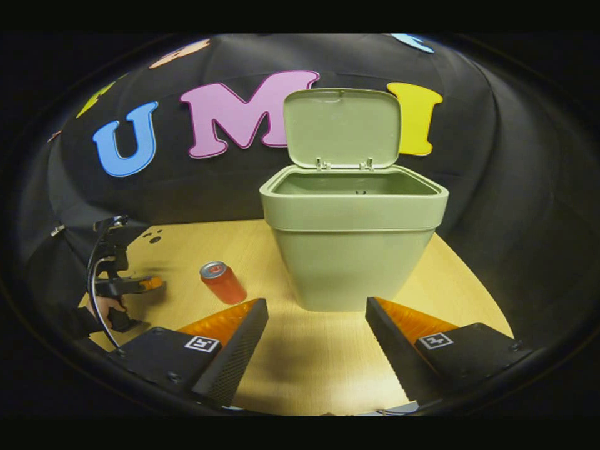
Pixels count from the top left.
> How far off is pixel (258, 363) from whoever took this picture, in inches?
roughly 8.7 in
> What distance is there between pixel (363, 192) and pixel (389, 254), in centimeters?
roughly 20.1 cm
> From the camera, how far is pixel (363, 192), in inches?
roughly 14.4 in
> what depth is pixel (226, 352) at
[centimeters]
roughly 6.4 cm
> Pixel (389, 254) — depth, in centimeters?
roughly 20.4 cm
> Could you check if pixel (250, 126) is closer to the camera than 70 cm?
yes
